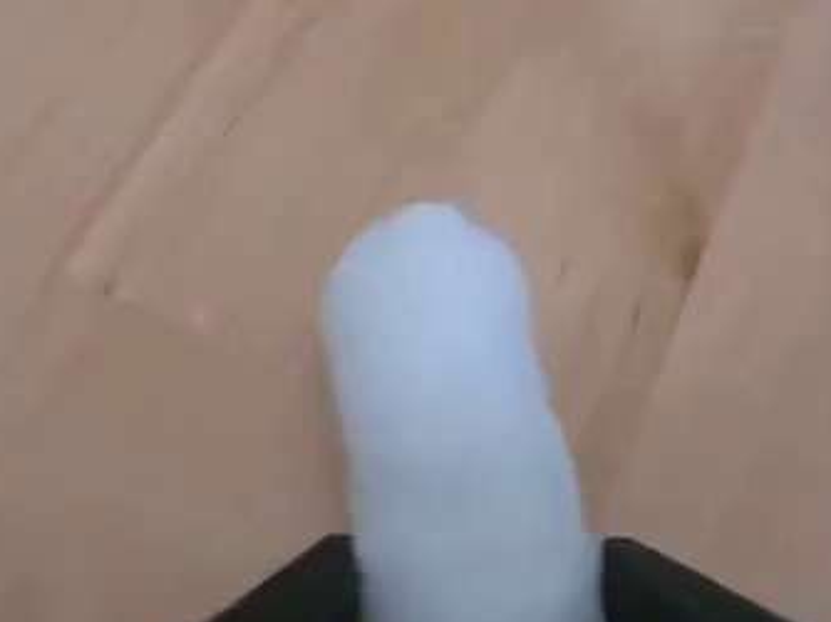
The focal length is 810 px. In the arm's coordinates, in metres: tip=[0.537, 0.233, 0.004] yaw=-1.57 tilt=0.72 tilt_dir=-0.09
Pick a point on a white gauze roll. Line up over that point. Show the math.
White gauze roll: pixel (462, 548)
Going straight down, the gripper lands at: (493, 566)
Error right in the image ~ -0.006 m
Error up in the image ~ -0.001 m
Image right, in the arm's axes = (cos(yaw), sin(yaw)) = (cos(-1.57), sin(-1.57)) = (0.001, -1.000)
Image up, in the arm's axes = (-sin(yaw), cos(yaw)) = (1.000, 0.001)
Move = error right * image right + error up * image up = -0.006 * (0.001, -1.000) + (-0.001) * (1.000, 0.001) = (-0.001, 0.006) m
Goal = tip + move = (0.537, 0.233) + (-0.001, 0.006) = (0.536, 0.239) m
Distance to move = sqrt((-0.001)**2 + 0.006**2) = 0.006 m
Lined up already (within 0.02 m)? 0.006 < 0.02, so yes
